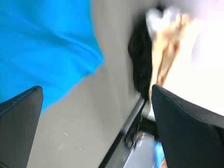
Query: After a 5.9 cm push forward along its pointing axis, is the end effector still shy of the blue t-shirt at 11,27? Return a boolean.
Result: True
Query: The blue t-shirt at 11,27 left of the gripper? Return a boolean.
Result: True
